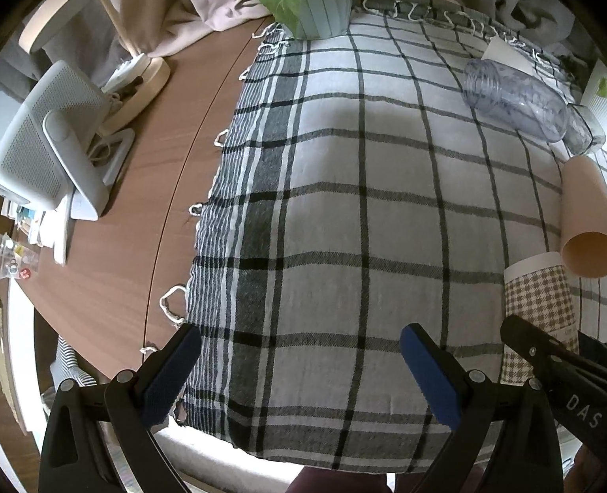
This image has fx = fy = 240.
distance camera to pixel x=247, y=358 (cm) ... 16
pixel x=322, y=247 distance to camera (cm) ... 17
3D distance between pixel x=322, y=247 and pixel x=247, y=358 (cm) ... 10
sensor-to-pixel x=164, y=227 distance (cm) ... 21
